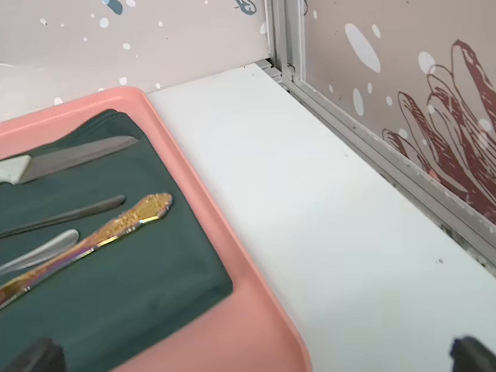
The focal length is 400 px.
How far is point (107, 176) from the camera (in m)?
0.341
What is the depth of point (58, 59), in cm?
49.0
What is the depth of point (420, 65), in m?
0.379
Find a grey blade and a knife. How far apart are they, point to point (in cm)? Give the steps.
Grey blade: pixel (79, 155), depth ≈ 36.6 cm
Knife: pixel (20, 169), depth ≈ 35.2 cm
Difference across the image ≈ 4.7 cm
Depth difference = 36.6 - 35.2 = 1.4 cm
Distance = √(difference across the image² + depth difference²) = √(4.7² + 1.4²) = 4.9 cm
